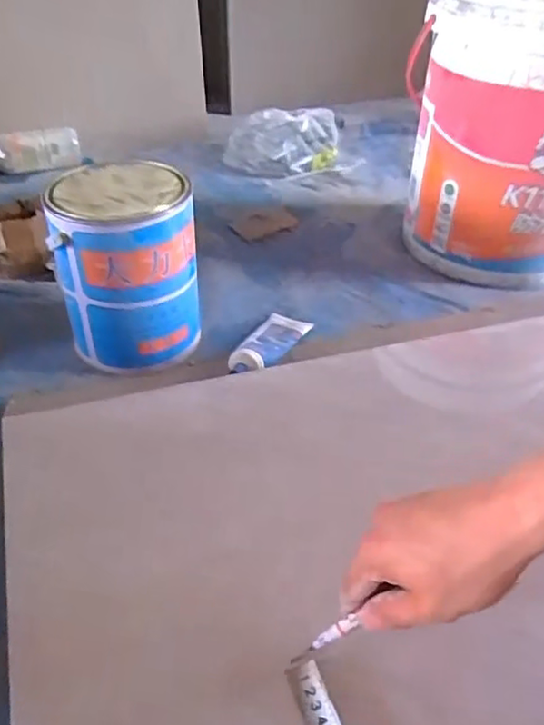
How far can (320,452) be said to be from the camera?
0.583 metres

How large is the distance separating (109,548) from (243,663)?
0.150 metres

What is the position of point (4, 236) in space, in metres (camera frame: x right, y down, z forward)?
(-0.383, -0.173, 0.883)

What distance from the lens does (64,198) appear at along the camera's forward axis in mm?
687

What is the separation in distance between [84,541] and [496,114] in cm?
69.3

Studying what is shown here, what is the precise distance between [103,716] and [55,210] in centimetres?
49.0

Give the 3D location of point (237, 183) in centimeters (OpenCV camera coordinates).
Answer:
(-6.9, -32.3, 120.6)

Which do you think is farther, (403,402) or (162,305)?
(162,305)

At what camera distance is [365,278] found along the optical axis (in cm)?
94.7

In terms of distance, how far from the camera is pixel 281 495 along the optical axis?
537mm

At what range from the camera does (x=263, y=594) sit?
456 mm

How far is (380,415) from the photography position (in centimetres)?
62.6

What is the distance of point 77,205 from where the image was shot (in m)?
0.675

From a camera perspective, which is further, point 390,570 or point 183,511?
point 183,511

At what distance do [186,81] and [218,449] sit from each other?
1.022m

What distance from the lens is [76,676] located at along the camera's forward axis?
0.387m

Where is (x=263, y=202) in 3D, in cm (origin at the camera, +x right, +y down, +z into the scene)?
(-1.9, -27.2, 113.9)

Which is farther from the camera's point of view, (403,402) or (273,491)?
(403,402)

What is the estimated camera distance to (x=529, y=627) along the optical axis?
17.21 inches

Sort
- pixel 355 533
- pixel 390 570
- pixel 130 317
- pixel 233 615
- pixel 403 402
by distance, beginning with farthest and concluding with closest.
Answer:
pixel 130 317, pixel 403 402, pixel 355 533, pixel 233 615, pixel 390 570

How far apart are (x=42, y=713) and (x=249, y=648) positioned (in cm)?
14.8

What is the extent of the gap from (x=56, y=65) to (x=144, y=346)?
2.873ft

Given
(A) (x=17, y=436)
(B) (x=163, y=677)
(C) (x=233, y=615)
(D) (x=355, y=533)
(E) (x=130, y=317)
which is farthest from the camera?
(E) (x=130, y=317)
